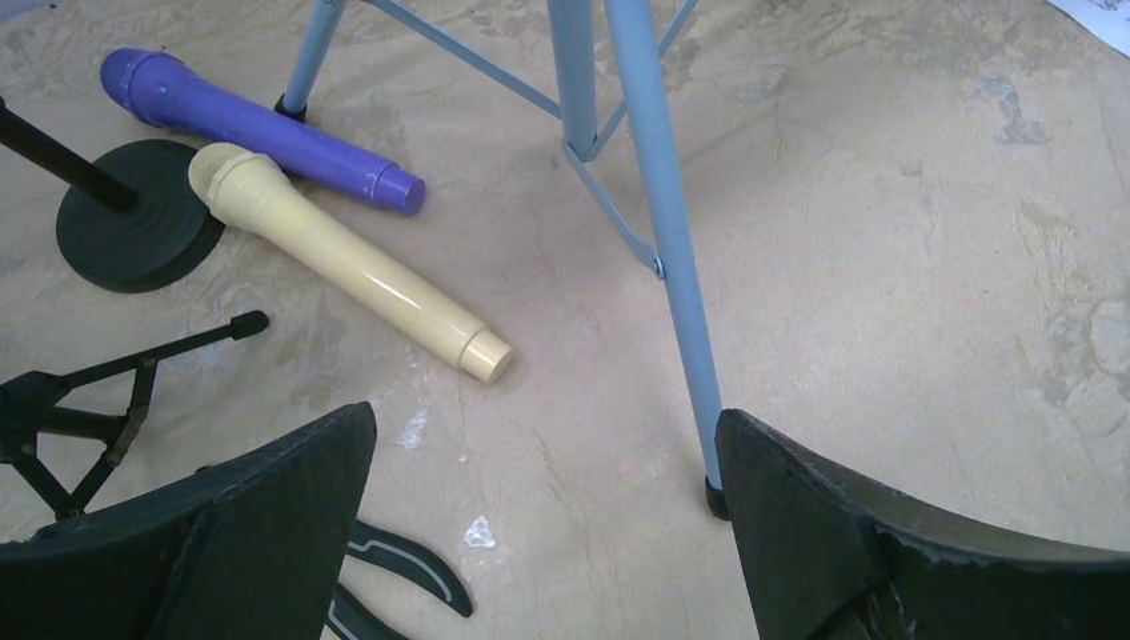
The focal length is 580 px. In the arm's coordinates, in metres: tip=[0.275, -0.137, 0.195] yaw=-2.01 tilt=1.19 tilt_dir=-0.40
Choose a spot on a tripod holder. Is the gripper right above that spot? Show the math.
Tripod holder: pixel (33, 392)
Going straight down, the gripper lands at: (586, 480)
Offset right in the image: about -0.256 m
Offset up in the image: about 0.033 m
Image right, in the arm's axes = (cos(yaw), sin(yaw)) = (cos(-2.01), sin(-2.01)) = (-0.425, -0.905)
Image up, in the arm's axes = (-sin(yaw), cos(yaw)) = (0.905, -0.425)
Move = offset right * image right + offset up * image up = -0.256 * (-0.425, -0.905) + 0.033 * (0.905, -0.425) = (0.139, 0.218) m
New position = tip + move = (0.275, -0.137) + (0.139, 0.218) = (0.414, 0.081) m
Distance to move = sqrt(0.139^2 + 0.218^2) = 0.259 m
Lined up (within 0.02 m)? 0.259 >= 0.02, so no
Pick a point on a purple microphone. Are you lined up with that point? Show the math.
Purple microphone: pixel (171, 99)
Going straight down, the gripper lands at: (586, 480)
Offset right in the image: about -0.272 m
Offset up in the image: about 0.239 m
Image right, in the arm's axes = (cos(yaw), sin(yaw)) = (cos(-2.01), sin(-2.01)) = (-0.425, -0.905)
Image up, in the arm's axes = (-sin(yaw), cos(yaw)) = (0.905, -0.425)
Move = offset right * image right + offset up * image up = -0.272 * (-0.425, -0.905) + 0.239 * (0.905, -0.425) = (0.332, 0.145) m
New position = tip + move = (0.275, -0.137) + (0.332, 0.145) = (0.607, 0.008) m
Distance to move = sqrt(0.332^2 + 0.145^2) = 0.362 m
Lined up (within 0.02 m)? 0.362 >= 0.02, so no
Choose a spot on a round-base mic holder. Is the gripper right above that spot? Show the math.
Round-base mic holder: pixel (135, 247)
Going straight down, the gripper lands at: (586, 480)
Offset right in the image: about -0.289 m
Offset up in the image: about 0.143 m
Image right, in the arm's axes = (cos(yaw), sin(yaw)) = (cos(-2.01), sin(-2.01)) = (-0.425, -0.905)
Image up, in the arm's axes = (-sin(yaw), cos(yaw)) = (0.905, -0.425)
Move = offset right * image right + offset up * image up = -0.289 * (-0.425, -0.905) + 0.143 * (0.905, -0.425) = (0.252, 0.201) m
New position = tip + move = (0.275, -0.137) + (0.252, 0.201) = (0.527, 0.064) m
Distance to move = sqrt(0.252^2 + 0.201^2) = 0.322 m
Lined up (within 0.02 m)? 0.322 >= 0.02, so no
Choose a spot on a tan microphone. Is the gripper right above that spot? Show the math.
Tan microphone: pixel (241, 186)
Going straight down, the gripper lands at: (586, 480)
Offset right in the image: about -0.206 m
Offset up in the image: about 0.168 m
Image right, in the arm's axes = (cos(yaw), sin(yaw)) = (cos(-2.01), sin(-2.01)) = (-0.425, -0.905)
Image up, in the arm's axes = (-sin(yaw), cos(yaw)) = (0.905, -0.425)
Move = offset right * image right + offset up * image up = -0.206 * (-0.425, -0.905) + 0.168 * (0.905, -0.425) = (0.240, 0.115) m
New position = tip + move = (0.275, -0.137) + (0.240, 0.115) = (0.515, -0.022) m
Distance to move = sqrt(0.240^2 + 0.115^2) = 0.266 m
Lined up (within 0.02 m)? 0.266 >= 0.02, so no
